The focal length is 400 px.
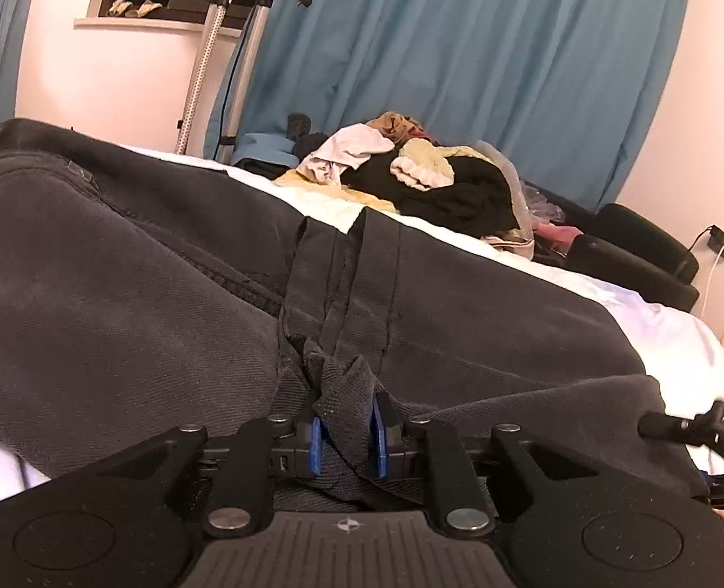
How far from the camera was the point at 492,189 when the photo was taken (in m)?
1.095

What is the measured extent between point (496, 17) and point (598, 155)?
30.56 inches

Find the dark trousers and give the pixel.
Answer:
(111, 289)

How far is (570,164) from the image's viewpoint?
154.4cm

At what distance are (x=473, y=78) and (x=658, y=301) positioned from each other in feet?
3.322

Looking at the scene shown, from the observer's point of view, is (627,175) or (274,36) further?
(627,175)

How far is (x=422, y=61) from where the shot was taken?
1258 millimetres

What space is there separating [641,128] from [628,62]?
0.322 metres

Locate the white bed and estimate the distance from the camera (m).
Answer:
(640, 322), 0.497 m

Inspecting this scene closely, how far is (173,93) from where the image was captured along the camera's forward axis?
120.2cm

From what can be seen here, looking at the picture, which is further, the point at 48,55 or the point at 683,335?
the point at 48,55

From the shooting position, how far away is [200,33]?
1114 mm

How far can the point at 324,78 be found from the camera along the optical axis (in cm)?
124.8

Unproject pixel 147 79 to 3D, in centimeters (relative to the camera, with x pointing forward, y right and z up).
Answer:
(115.5, -75.9, 77.7)

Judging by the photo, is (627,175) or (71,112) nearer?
(71,112)

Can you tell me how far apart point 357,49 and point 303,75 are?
0.204 metres

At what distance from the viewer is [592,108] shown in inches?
55.05

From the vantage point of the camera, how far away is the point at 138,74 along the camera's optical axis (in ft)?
3.729

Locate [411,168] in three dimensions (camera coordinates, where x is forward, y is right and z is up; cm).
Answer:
(102.4, 13.2, 33.0)
